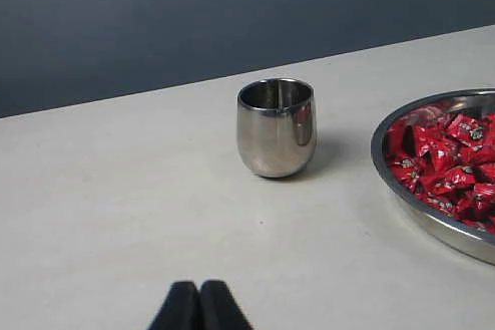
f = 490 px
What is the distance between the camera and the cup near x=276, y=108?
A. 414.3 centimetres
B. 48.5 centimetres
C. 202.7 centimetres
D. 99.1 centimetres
B

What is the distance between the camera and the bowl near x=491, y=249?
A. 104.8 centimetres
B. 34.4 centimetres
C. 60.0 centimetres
B

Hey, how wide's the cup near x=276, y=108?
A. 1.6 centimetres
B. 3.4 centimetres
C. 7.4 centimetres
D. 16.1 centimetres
C

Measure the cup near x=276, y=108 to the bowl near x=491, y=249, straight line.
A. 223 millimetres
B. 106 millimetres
A

